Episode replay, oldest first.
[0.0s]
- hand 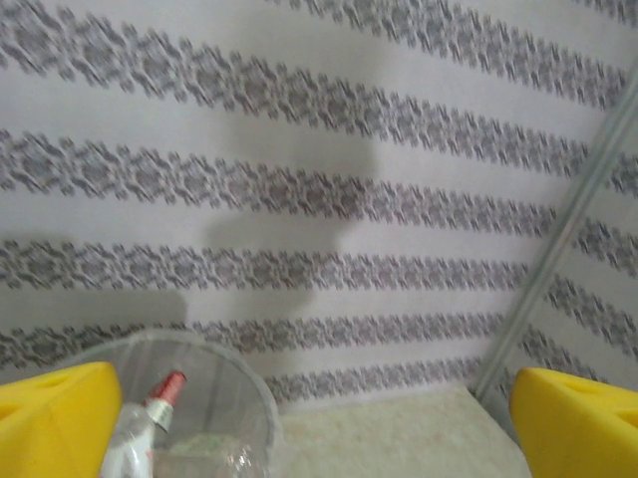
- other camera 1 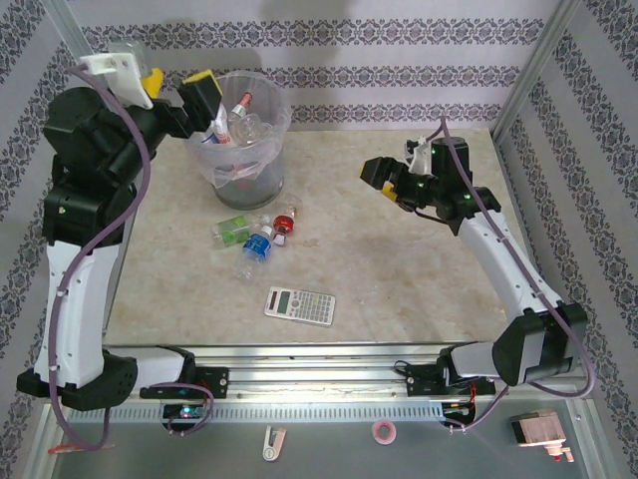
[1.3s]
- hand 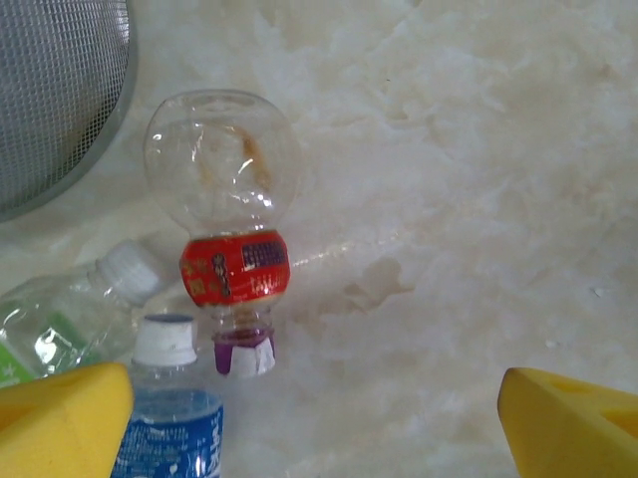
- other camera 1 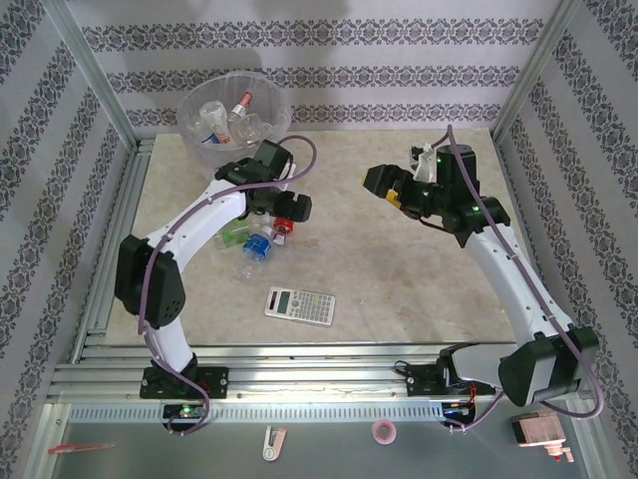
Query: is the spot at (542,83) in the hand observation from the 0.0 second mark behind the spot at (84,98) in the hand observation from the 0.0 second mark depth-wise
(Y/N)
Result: Y
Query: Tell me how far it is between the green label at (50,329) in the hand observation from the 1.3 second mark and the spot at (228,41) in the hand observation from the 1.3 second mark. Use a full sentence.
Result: In the real scene, the green label at (50,329) in the hand observation from the 1.3 second mark and the spot at (228,41) in the hand observation from the 1.3 second mark are separated by 0.188 m, point to point.
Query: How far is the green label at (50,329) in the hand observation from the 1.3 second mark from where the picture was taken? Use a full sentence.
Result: In camera coordinates, the green label at (50,329) in the hand observation from the 1.3 second mark has a depth of 0.180 m.
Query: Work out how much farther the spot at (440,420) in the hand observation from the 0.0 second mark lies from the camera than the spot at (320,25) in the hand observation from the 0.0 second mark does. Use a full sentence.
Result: The spot at (440,420) in the hand observation from the 0.0 second mark sits deeper in the scene than the spot at (320,25) in the hand observation from the 0.0 second mark, by 0.390 m.
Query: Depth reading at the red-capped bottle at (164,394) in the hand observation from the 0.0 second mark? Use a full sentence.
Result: Measured from the camera, the red-capped bottle at (164,394) in the hand observation from the 0.0 second mark is 0.463 m away.
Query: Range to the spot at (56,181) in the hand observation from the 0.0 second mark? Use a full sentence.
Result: The estimated depth of the spot at (56,181) in the hand observation from the 0.0 second mark from the camera is 0.465 m.
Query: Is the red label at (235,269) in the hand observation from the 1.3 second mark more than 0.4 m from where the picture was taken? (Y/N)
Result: N
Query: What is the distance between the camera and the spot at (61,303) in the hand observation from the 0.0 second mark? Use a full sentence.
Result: The z-distance from the camera to the spot at (61,303) in the hand observation from the 0.0 second mark is 0.533 m.
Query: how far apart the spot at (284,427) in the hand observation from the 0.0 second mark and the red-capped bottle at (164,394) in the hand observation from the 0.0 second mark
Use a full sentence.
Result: The spot at (284,427) in the hand observation from the 0.0 second mark and the red-capped bottle at (164,394) in the hand observation from the 0.0 second mark sit about 0.383 m from each other.
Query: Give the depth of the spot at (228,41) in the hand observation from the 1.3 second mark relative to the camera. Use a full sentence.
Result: Judging by eye, the spot at (228,41) in the hand observation from the 1.3 second mark is 0.239 m from the camera.
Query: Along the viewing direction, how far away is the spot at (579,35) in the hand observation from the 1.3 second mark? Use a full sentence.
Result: Judging by eye, the spot at (579,35) in the hand observation from the 1.3 second mark is 0.269 m from the camera.
